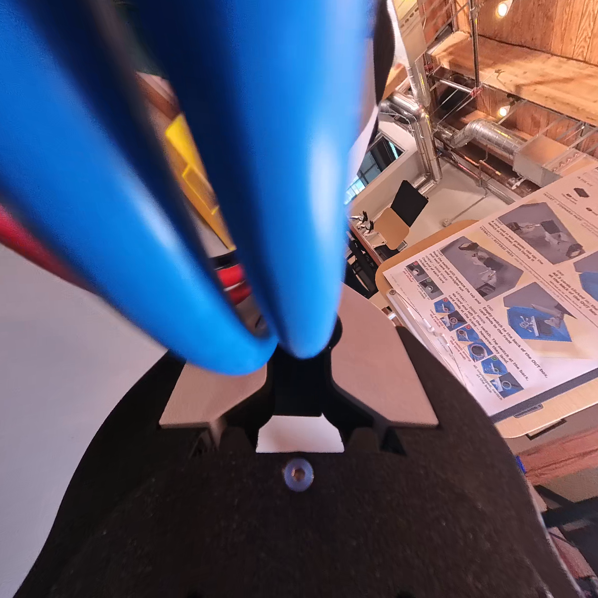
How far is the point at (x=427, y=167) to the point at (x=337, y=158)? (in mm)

Approximately 5807 millimetres.

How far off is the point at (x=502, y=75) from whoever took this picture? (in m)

Approximately 2.906 metres.

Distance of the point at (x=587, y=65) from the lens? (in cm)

Approximately 244.2 centimetres.

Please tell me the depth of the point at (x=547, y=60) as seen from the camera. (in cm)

Approximately 266.9 centimetres.

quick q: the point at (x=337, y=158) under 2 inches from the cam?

Yep.

